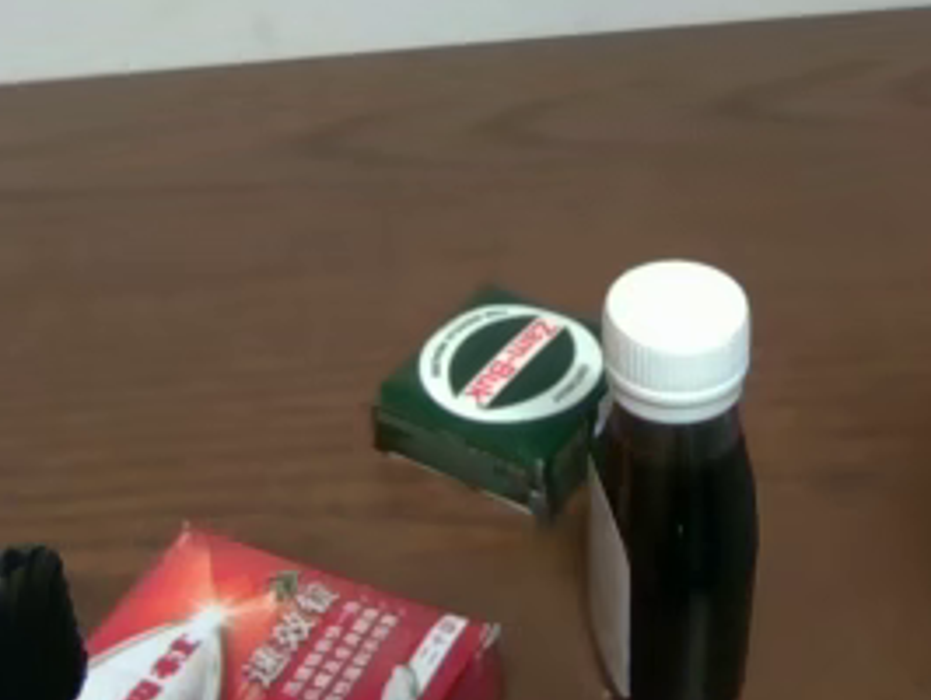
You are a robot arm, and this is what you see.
The physical width of the white cap near (673, 320) comes out to 1.1 in.
Between the white cap near (673, 320) and the small green box near (488, 404), the one lying at greater depth is the small green box.
From the viewpoint of this photo, the bottle near (673, 484) is 9.2 in away.
